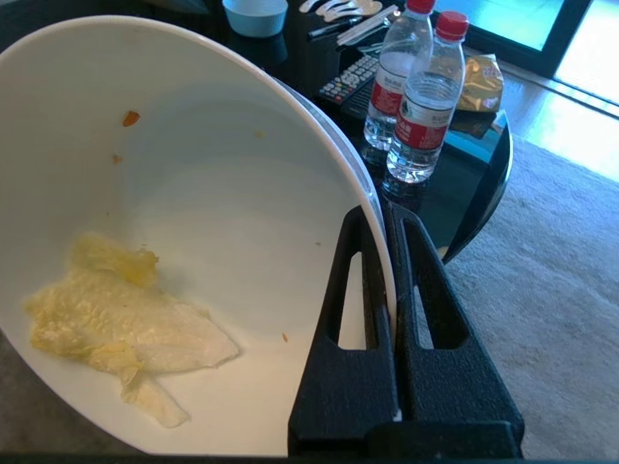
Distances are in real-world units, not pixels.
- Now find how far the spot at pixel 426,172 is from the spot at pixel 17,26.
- ~74.5 cm
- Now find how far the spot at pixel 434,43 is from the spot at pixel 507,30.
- ~166.6 cm
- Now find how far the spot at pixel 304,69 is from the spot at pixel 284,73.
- ~3.7 cm
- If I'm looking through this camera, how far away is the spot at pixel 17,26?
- ~78.4 cm
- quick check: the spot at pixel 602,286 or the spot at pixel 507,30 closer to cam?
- the spot at pixel 602,286
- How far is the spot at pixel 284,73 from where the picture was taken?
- ~75.0 cm
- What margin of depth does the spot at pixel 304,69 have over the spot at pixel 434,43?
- ~30.8 cm
